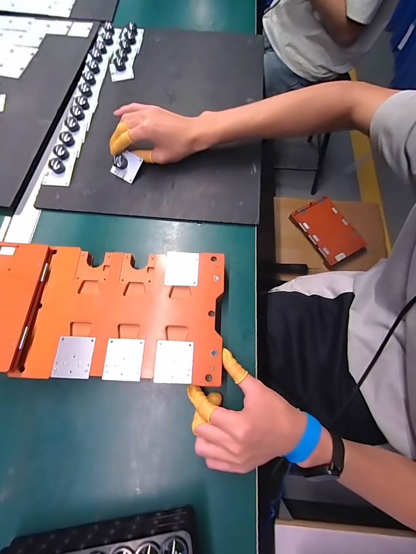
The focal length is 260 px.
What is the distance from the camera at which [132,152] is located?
0.429m

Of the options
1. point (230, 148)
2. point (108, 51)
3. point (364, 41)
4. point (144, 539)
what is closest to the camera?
point (144, 539)

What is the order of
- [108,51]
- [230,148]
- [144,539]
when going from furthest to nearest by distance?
[108,51] > [230,148] > [144,539]

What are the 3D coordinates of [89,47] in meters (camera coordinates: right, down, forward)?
(-0.245, -0.477, 0.536)

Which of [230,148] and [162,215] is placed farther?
[230,148]

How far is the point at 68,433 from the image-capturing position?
0.318m

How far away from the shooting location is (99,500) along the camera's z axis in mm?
299

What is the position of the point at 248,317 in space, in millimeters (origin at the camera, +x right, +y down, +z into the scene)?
(59, 58, 376)

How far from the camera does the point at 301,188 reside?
1.245 metres

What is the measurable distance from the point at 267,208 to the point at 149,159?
26.32 inches

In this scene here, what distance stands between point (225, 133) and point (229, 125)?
1.4 cm

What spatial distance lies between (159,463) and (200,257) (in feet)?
0.838

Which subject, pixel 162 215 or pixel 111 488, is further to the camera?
pixel 162 215

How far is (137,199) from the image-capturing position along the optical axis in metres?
0.427

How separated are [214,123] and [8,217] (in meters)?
0.378

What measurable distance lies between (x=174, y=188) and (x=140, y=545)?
0.435 metres

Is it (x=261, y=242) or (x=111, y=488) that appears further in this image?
(x=261, y=242)

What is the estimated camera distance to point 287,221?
98.7cm

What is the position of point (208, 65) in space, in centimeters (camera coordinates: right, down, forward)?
(0.2, -42.2, 51.4)

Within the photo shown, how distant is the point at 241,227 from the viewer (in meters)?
0.411

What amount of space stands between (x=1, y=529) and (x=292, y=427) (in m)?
0.335

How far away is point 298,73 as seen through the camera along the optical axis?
0.776m

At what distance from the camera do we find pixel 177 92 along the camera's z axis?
1.694 feet
